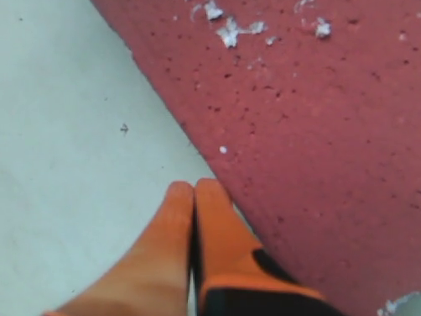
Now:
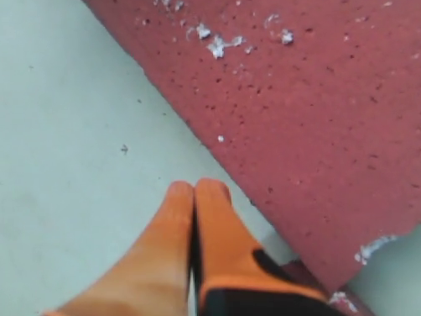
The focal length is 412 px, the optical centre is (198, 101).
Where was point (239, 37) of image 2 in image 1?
[260, 23]
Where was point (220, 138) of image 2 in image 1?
[222, 149]
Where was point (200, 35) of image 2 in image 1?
[209, 16]
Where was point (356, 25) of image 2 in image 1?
[417, 21]
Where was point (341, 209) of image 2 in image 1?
[368, 254]
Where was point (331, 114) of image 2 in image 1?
[370, 134]
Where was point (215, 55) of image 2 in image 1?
[227, 43]
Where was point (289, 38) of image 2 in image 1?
[326, 30]
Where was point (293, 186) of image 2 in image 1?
[310, 218]
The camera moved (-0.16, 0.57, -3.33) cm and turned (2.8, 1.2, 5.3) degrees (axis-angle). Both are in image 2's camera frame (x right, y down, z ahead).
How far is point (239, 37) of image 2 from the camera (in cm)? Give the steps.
Match in image 1: (260, 23)
Lens distortion: small
Without the rotation = (260, 23) rotated by (-2.8, -1.2, -5.3) degrees = (244, 39)
Shift in x = 244 - 239 = 5 px, too small to triangulate
Estimated depth ≈ 15.0 cm
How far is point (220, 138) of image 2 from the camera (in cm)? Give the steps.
Match in image 1: (222, 149)
Lens distortion: small
Without the rotation = (222, 149) rotated by (-2.8, -1.2, -5.3) degrees = (219, 167)
Shift in y = 167 - 138 = 29 px
Pixels from centre = 167 - 101 = 66 px
Depth = (focal length * move down - pixels from centre * move ahead) / shift = (412 * 0.57 - 66 * (-3.33)) / 29 = (234.84 - (-219.78)) / 29 = 454.62 / 29 = 15.7 cm
